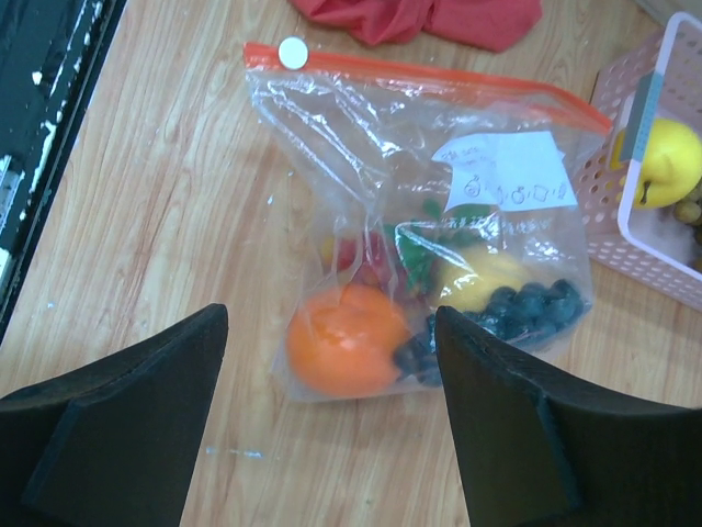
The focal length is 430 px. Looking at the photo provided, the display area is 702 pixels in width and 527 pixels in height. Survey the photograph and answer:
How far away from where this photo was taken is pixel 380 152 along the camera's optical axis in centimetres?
24.2

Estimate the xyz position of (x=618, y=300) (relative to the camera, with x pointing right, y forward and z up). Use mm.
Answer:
(277, 433, -41)

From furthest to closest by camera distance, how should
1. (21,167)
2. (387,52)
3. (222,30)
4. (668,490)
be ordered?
(387,52) > (222,30) > (21,167) > (668,490)

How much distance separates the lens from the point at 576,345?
41.5 centimetres

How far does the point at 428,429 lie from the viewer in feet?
1.190

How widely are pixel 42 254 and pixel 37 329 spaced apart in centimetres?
5.0

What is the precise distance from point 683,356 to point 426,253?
1.289 ft

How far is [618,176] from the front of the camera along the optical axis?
347mm

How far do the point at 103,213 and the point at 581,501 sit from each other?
0.315 metres

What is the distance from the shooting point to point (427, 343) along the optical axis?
0.869 ft

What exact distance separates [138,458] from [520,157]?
0.890 ft

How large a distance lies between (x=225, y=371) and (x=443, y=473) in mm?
207

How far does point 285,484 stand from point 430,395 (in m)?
0.137

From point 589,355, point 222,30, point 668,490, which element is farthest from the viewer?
point 589,355

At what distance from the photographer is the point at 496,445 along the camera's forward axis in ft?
0.295

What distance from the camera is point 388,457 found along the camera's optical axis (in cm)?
35.1

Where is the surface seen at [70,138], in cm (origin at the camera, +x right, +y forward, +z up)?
(-19.0, 29.0, 8.3)

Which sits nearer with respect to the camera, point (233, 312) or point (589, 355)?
point (233, 312)

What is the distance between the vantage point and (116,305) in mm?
294

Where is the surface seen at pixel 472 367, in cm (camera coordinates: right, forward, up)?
(3.1, 10.7, -2.7)

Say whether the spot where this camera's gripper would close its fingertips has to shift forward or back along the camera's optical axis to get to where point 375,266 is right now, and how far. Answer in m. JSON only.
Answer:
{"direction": "forward", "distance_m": 0.123}

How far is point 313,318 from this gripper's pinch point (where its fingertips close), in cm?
13.0

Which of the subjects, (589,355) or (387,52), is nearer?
(387,52)

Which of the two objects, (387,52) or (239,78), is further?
(387,52)

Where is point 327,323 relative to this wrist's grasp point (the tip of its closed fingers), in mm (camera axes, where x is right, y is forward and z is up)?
(-7, 125, -21)

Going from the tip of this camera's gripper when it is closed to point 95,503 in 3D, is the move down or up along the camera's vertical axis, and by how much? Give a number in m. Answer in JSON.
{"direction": "down", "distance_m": 0.023}

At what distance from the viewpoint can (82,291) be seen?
0.944 feet
